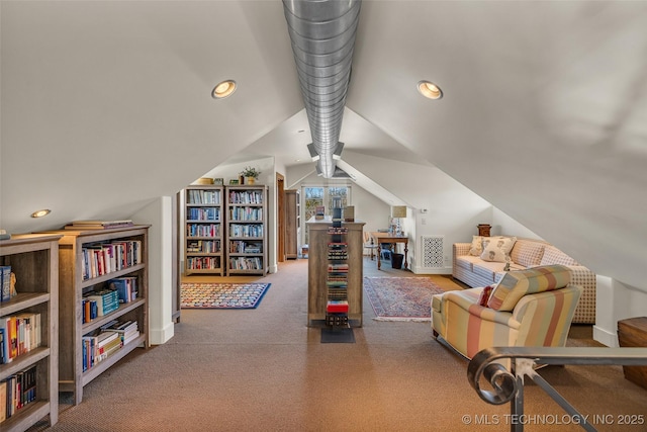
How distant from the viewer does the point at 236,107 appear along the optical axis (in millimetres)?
2525

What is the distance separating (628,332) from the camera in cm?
259

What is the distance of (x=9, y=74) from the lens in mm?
1215

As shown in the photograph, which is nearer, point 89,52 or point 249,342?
point 89,52

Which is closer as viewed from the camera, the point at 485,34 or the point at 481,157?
the point at 485,34

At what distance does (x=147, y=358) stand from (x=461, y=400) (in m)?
2.69

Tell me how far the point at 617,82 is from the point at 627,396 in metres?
2.43

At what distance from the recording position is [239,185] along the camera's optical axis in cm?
652

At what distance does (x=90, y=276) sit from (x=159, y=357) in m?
0.99

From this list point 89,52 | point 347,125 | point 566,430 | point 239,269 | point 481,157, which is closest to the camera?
point 89,52

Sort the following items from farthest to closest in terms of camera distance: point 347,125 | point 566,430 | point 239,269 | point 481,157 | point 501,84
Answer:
point 239,269 > point 347,125 > point 481,157 > point 566,430 > point 501,84

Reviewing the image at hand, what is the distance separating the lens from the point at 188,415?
219 centimetres

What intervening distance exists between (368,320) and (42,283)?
3.15 meters

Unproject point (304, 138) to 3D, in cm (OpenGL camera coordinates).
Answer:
(-32, 135, -570)

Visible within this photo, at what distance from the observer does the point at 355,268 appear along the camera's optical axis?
3961 millimetres

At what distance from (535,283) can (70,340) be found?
137 inches

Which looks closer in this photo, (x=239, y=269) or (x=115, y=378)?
(x=115, y=378)

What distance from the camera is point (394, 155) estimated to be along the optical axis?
606 cm

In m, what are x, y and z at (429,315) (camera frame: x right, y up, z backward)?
(1.34, -1.26, -4.16)

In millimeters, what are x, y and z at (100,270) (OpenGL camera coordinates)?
(-1838, -450, -2707)

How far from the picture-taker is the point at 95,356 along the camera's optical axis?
8.54ft

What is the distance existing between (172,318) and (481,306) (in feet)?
10.8

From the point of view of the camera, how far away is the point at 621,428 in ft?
6.75
